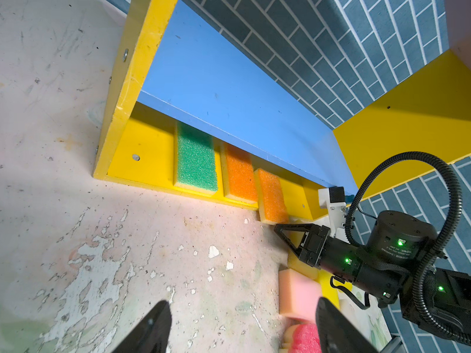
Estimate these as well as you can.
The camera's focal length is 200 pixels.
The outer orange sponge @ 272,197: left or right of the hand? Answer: right
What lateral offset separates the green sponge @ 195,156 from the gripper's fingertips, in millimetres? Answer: left by 72 millimetres
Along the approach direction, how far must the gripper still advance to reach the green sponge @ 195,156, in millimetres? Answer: 255 millimetres
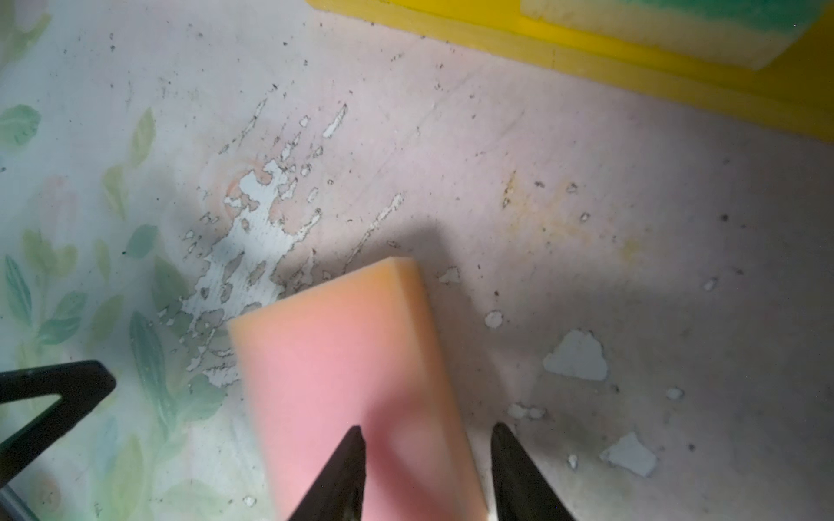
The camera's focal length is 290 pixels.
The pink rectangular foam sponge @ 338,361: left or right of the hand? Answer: left
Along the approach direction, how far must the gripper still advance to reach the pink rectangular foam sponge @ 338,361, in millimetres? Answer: 20 millimetres
